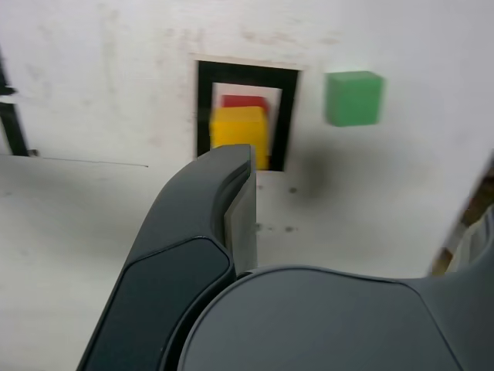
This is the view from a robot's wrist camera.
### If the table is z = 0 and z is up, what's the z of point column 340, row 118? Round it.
Its height is 3 centimeters.

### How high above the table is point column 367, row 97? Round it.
Its height is 4 centimeters.

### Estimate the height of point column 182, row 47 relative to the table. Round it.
Its height is 0 centimeters.

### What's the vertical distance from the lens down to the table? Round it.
The camera is at 29 centimeters.

